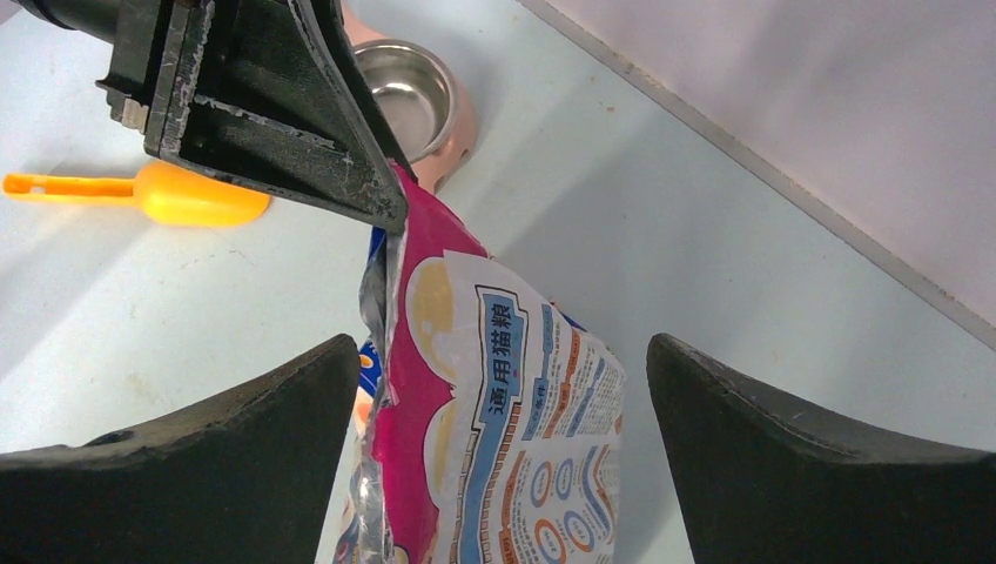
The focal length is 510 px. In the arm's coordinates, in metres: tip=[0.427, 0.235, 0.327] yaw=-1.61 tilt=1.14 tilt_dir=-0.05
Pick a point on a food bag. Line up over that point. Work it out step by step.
Food bag: at (485, 482)
Going straight down, the gripper lands at: (499, 366)
Offset right in the picture ≈ -0.006 m
Offset up in the picture ≈ -0.049 m
Picture right, in the arm's axes = (cos(yaw), sin(yaw)) = (cos(-1.61), sin(-1.61)) = (-0.039, -0.999)
Picture up, in the arm's axes = (-sin(yaw), cos(yaw)) = (0.999, -0.039)
Move = offset right · picture right + offset up · picture up = -0.006 · (-0.039, -0.999) + (-0.049) · (0.999, -0.039) = (-0.049, 0.008) m
Goal = tip + move = (0.427, 0.235) + (-0.049, 0.008) = (0.378, 0.243) m
Distance to move = √((-0.049)² + 0.008²) = 0.050 m
Lined up already (within 0.02 m)? 0.050 ≥ 0.02, so no
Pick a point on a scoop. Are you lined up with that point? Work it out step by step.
Scoop: at (181, 199)
Going straight down, the gripper lands at: (499, 366)
Offset right in the picture ≈ -0.286 m
Offset up in the picture ≈ 0.170 m
Picture right, in the arm's axes = (cos(yaw), sin(yaw)) = (cos(-1.61), sin(-1.61)) = (-0.039, -0.999)
Picture up, in the arm's axes = (-sin(yaw), cos(yaw)) = (0.999, -0.039)
Move = offset right · picture right + offset up · picture up = -0.286 · (-0.039, -0.999) + 0.170 · (0.999, -0.039) = (0.181, 0.279) m
Goal = tip + move = (0.427, 0.235) + (0.181, 0.279) = (0.608, 0.514) m
Distance to move = √(0.181² + 0.279²) = 0.333 m
Lined up (within 0.02 m)? 0.333 ≥ 0.02, so no
